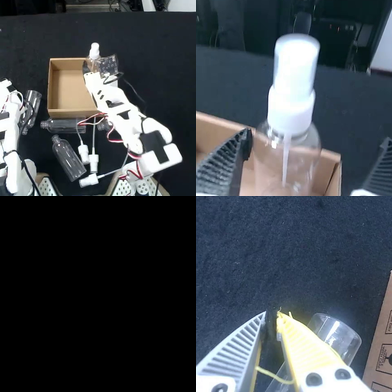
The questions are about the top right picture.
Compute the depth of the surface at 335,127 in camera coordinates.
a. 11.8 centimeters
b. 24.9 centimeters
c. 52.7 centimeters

b.

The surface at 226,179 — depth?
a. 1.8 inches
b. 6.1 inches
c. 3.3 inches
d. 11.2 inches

c.

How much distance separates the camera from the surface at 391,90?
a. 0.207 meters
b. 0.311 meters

b.

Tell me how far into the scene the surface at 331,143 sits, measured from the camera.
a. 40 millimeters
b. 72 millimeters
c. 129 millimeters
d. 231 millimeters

d.

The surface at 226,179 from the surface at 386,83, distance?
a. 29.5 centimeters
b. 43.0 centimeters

a.

